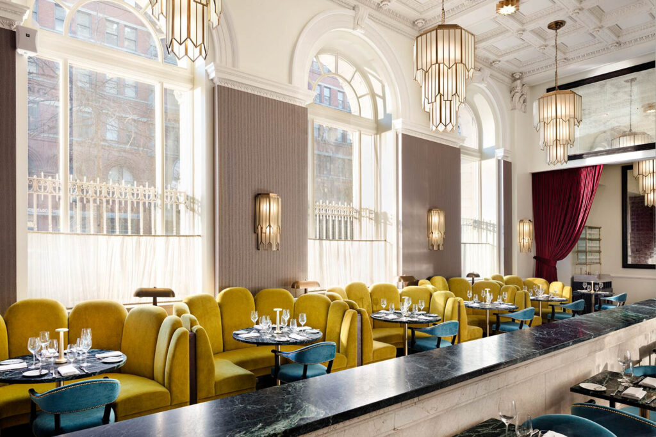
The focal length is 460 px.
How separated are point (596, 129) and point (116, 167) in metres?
9.23

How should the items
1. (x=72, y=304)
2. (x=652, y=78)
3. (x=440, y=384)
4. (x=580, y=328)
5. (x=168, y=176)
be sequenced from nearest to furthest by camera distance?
(x=440, y=384)
(x=580, y=328)
(x=72, y=304)
(x=168, y=176)
(x=652, y=78)

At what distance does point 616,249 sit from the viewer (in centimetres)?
1099

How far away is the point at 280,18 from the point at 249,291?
3.73 metres

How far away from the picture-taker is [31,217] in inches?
183

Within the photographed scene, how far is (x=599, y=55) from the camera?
9.25 meters

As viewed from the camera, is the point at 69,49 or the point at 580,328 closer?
the point at 580,328

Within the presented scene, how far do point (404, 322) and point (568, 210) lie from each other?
6.56 metres

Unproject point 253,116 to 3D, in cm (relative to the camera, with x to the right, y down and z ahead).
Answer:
(-97, -133, 598)

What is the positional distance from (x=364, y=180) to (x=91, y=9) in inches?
184

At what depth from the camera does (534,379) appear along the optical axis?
98.0 inches

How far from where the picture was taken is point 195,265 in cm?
575

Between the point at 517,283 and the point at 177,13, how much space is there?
27.9 feet

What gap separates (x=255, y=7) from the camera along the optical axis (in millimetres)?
6066

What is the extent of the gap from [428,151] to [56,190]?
6.02 meters

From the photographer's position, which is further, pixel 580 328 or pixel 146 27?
pixel 146 27

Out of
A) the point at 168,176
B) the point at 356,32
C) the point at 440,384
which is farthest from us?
the point at 356,32

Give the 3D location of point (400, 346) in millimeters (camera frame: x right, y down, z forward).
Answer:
(1010, 1780, 6418)

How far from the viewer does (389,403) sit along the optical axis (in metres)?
1.67

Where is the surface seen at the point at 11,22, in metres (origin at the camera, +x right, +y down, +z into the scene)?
(-2.98, -1.85, 4.34)

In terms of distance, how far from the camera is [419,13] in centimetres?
785

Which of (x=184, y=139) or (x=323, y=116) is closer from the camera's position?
(x=184, y=139)

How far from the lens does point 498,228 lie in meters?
10.3
